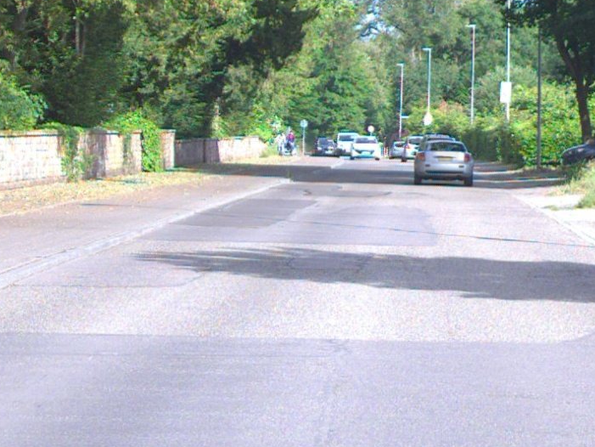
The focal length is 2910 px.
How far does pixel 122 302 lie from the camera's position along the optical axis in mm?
22826

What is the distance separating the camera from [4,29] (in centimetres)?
5733

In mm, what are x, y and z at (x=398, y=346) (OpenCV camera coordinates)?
(662, 794, 18982)

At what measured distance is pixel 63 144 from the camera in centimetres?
6554

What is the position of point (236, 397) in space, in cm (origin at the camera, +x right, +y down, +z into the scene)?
(-32, 91, 1536)

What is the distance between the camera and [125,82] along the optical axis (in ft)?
257

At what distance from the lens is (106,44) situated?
78.1m

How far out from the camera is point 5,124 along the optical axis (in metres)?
56.1

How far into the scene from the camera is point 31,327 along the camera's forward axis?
19975 millimetres

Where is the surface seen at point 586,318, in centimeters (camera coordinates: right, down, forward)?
(220, 72, 2213)

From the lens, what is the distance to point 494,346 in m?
19.2

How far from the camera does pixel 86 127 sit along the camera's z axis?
6967 cm
